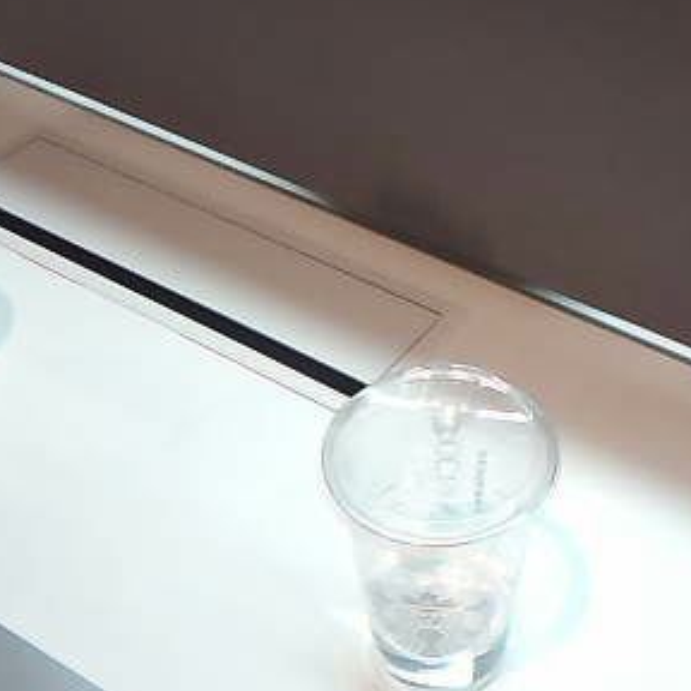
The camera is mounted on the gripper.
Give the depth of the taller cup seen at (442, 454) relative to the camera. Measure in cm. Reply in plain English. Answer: From the viewpoint of this photo, the taller cup seen at (442, 454) is 44.0 cm away.
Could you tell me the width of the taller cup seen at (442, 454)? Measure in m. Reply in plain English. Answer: The real width of the taller cup seen at (442, 454) is roughly 0.079 m.
